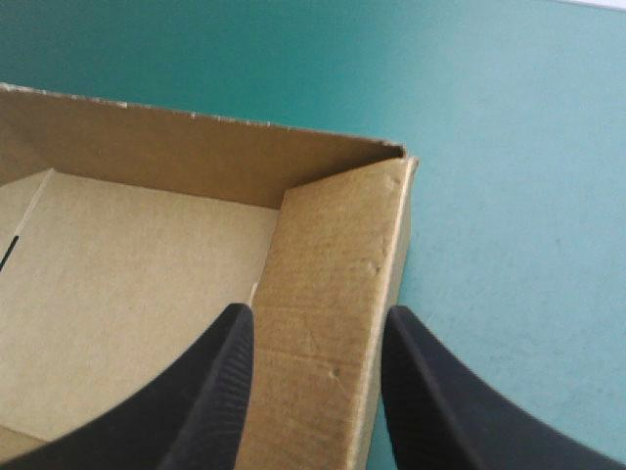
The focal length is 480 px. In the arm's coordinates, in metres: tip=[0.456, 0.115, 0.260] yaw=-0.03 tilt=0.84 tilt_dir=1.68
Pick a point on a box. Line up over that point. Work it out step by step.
Box: at (149, 217)
Going straight down, the gripper lands at: (343, 380)
Error right in the picture: about -0.143 m
Error up in the picture: about 0.122 m
Picture right, in the arm's axes = (cos(yaw), sin(yaw)) = (cos(-0.03), sin(-0.03)) = (1.000, -0.030)
Picture up, in the arm's axes = (-sin(yaw), cos(yaw)) = (0.030, 1.000)
Move = error right * picture right + error up * picture up = -0.143 * (1.000, -0.030) + 0.122 * (0.030, 1.000) = (-0.139, 0.126) m
Target = tip + move = (0.456, 0.115) + (-0.139, 0.126) = (0.317, 0.241) m
Distance to move = sqrt((-0.139)^2 + 0.126^2) = 0.188 m
Lined up before the move (within 0.02 m)? 0.188 >= 0.02, so no
